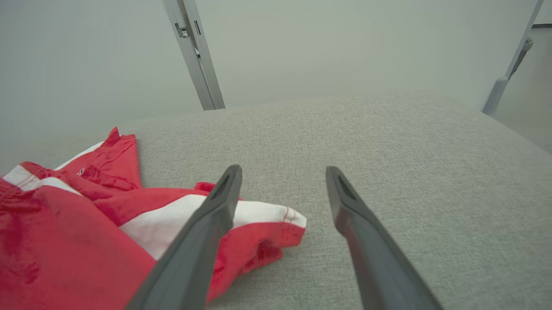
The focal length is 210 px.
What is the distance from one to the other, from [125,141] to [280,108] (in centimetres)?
24.4

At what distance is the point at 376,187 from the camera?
0.204m

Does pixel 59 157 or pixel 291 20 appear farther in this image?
pixel 291 20

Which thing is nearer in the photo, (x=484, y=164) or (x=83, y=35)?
(x=484, y=164)

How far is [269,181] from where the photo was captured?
22.4cm

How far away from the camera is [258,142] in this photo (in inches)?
11.12

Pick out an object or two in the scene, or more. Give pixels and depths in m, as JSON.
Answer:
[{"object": "white-striped leg hem", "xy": [276, 217], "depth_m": 0.140}]

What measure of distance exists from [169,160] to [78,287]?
0.511 feet

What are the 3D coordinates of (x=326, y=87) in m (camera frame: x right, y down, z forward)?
(0.163, -0.214, 0.684)

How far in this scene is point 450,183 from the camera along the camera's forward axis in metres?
0.201

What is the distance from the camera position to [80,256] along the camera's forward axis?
14.7 cm

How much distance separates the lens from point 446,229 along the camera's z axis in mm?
166

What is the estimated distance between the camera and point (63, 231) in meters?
0.156

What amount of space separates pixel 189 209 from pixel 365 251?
120 mm

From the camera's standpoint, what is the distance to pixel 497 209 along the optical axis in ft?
0.569

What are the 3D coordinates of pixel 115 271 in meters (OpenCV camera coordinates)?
(-0.104, 0.076, 0.134)

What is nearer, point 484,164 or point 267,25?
point 484,164

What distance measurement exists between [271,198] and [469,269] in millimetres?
156
